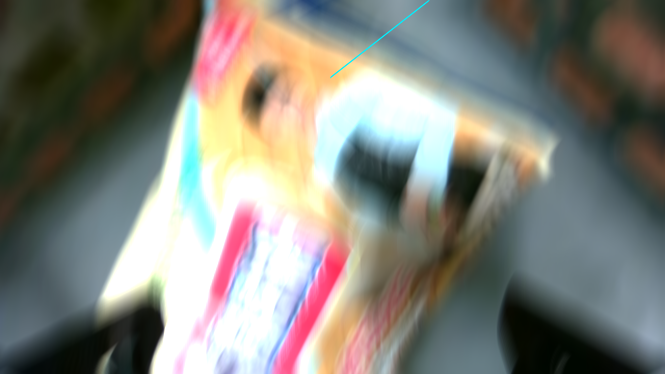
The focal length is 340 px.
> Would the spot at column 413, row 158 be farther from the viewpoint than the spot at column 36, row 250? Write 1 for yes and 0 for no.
0
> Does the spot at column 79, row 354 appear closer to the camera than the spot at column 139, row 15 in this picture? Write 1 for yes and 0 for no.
1
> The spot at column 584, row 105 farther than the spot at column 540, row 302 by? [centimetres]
About 3.2 centimeters.
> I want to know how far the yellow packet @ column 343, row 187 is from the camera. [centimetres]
About 12.7 centimeters.
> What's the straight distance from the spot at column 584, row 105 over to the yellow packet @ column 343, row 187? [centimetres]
About 8.7 centimeters.
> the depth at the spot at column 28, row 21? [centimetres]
About 9.7 centimeters.
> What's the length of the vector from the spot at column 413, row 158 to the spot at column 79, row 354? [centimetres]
About 11.1 centimeters.
